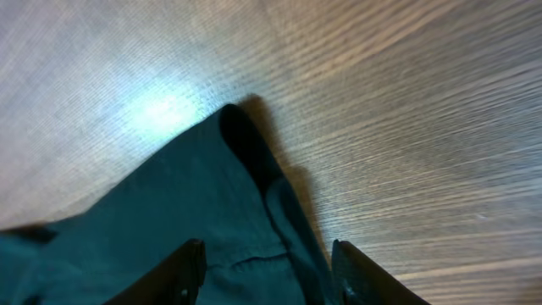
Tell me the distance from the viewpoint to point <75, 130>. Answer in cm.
~22.4 cm
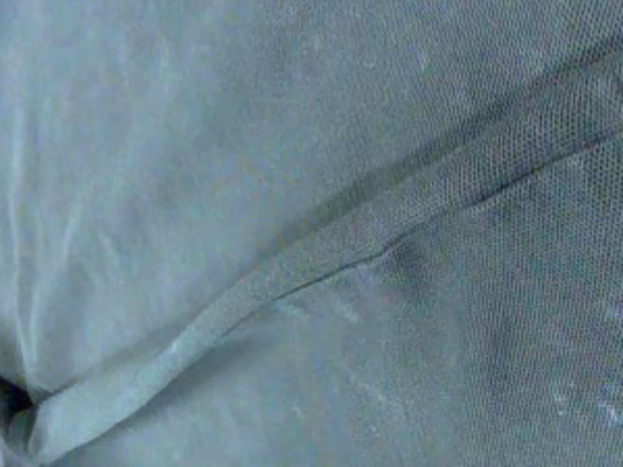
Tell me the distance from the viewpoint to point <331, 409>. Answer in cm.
~19.6 cm
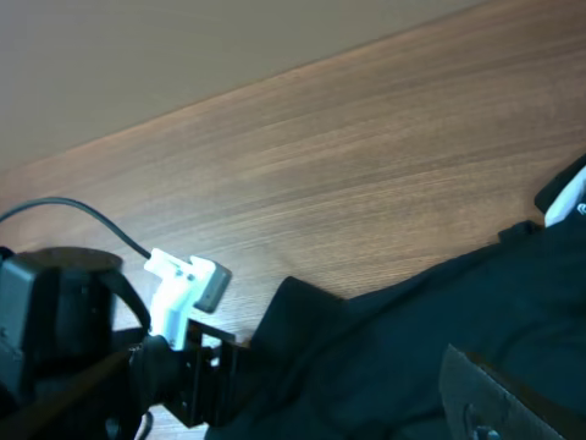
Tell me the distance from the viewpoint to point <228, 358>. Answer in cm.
~32.9 cm
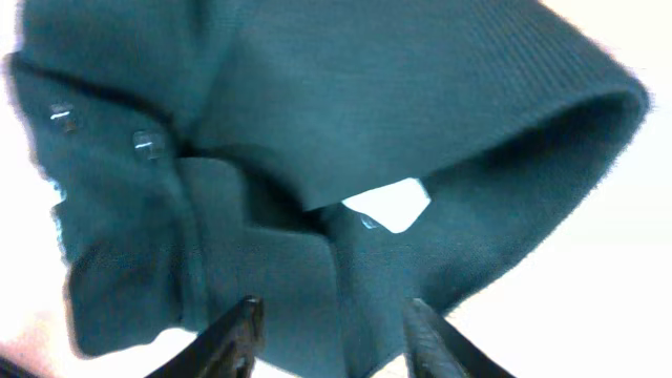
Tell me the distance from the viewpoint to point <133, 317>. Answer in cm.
~17.4 cm
